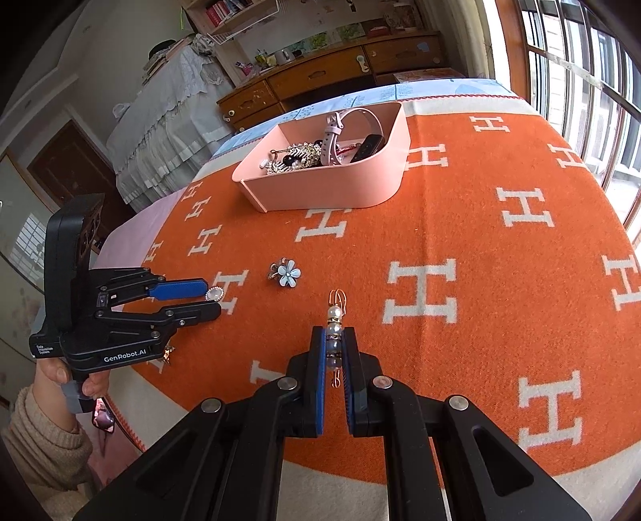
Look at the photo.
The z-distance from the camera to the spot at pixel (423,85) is 33.6 centimeters.
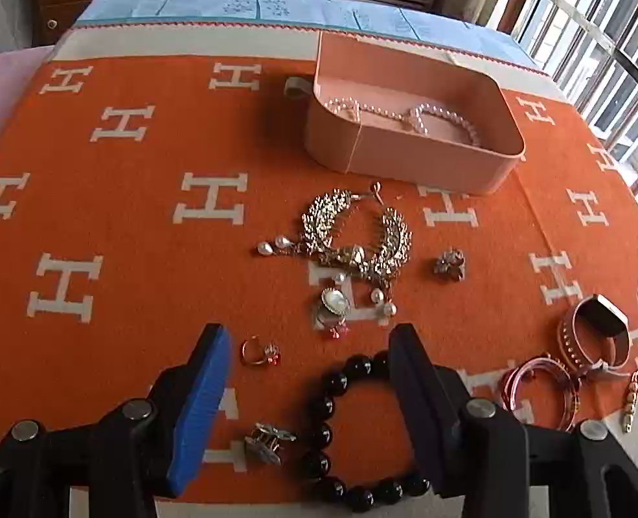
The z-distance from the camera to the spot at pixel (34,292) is 20.2 centimeters.
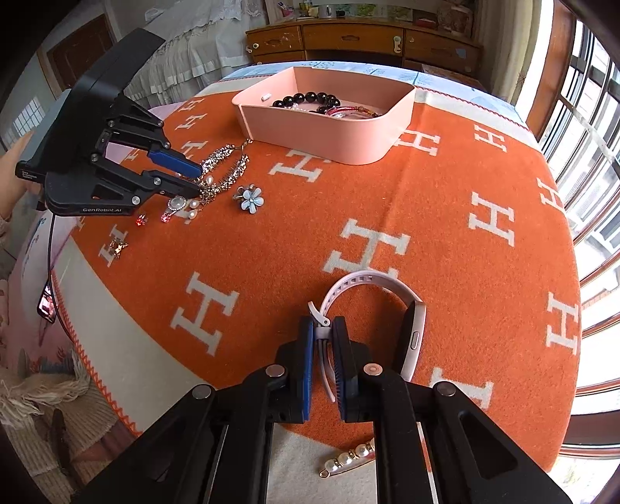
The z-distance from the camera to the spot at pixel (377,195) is 17.7 centimeters.
